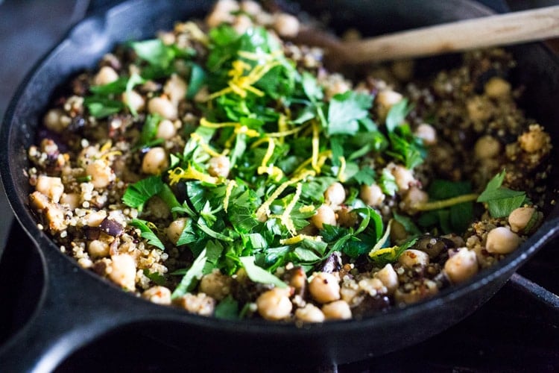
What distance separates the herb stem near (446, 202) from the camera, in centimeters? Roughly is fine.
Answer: Depth: 40 centimeters.
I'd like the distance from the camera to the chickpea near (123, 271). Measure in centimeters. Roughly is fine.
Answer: Maybe 34 centimeters.
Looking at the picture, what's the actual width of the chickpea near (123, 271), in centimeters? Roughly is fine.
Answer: Somewhere near 1 centimeter.
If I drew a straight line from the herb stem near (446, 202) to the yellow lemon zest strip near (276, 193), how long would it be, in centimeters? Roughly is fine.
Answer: The distance is about 8 centimeters.
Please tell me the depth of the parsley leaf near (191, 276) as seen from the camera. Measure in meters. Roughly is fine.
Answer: It's about 0.35 meters away.
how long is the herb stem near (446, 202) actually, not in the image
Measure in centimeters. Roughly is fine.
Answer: Best guess, 3 centimeters.
